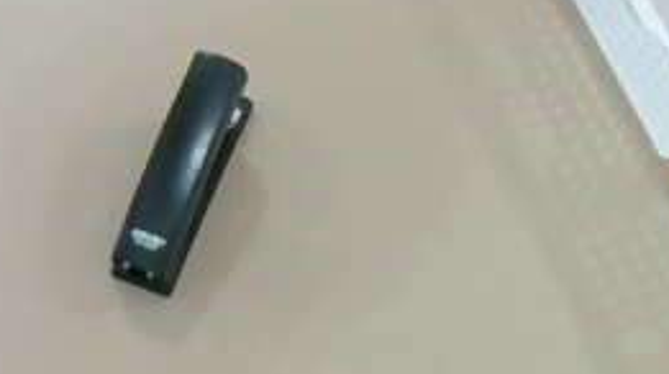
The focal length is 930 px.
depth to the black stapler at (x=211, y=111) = 43.7 centimeters
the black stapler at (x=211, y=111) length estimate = 11.9 centimeters
